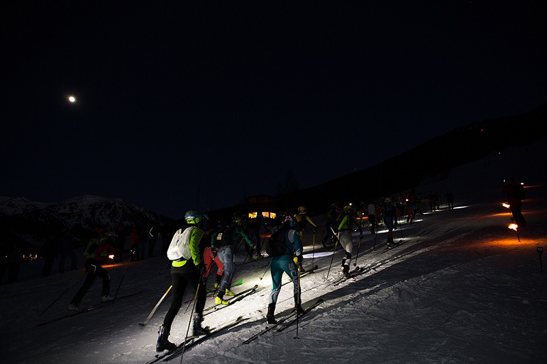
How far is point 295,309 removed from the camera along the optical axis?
21.8 feet

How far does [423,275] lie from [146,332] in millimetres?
6694

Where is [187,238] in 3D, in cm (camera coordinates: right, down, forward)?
(-158, 103, 574)

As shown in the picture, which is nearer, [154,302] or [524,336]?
[524,336]

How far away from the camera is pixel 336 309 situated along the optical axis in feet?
21.1

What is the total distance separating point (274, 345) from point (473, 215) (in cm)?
2298

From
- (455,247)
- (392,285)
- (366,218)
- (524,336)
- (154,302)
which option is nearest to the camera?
(524,336)

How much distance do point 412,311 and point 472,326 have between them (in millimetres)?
1077

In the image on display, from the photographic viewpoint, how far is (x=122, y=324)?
718 cm

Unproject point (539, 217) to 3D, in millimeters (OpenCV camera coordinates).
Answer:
(13843, 1853, 16281)

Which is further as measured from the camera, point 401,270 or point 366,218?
point 366,218

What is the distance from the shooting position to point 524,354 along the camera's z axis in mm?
3982

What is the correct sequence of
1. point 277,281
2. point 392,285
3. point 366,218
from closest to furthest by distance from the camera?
point 277,281, point 392,285, point 366,218

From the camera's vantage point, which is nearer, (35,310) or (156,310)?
(156,310)

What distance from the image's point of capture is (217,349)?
511cm

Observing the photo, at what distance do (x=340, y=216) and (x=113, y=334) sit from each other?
22.8 feet

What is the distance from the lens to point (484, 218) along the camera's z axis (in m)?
20.1

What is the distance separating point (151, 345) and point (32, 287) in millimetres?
11169

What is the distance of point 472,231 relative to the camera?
1479 cm

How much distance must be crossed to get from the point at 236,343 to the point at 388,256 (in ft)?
26.7

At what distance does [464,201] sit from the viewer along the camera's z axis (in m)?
38.5

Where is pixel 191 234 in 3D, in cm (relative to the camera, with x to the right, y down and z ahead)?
(-153, 97, 579)

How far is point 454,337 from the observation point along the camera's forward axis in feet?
15.3
